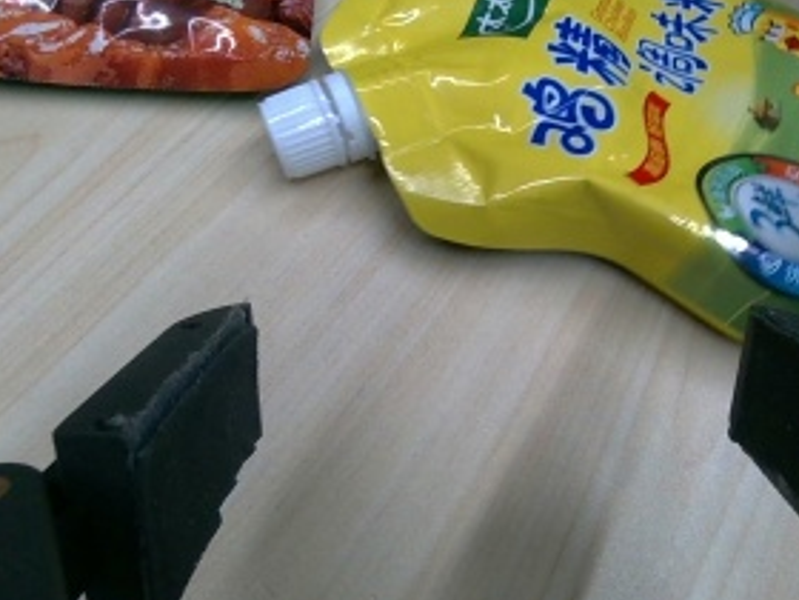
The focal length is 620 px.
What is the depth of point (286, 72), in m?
0.16
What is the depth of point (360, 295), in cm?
14.1
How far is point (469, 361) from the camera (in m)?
0.14
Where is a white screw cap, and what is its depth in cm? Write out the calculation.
Position in the image: (318, 130)
Edge pixels: (275, 143), (361, 111)
Size in the image = √((361 − 275)² + (143 − 111)²) = 92 px
Actual size ≈ 2.2 cm
Distance from the camera = focal length × actual size / size in the image = 620 × 2.2 / 92 = 14.8 cm
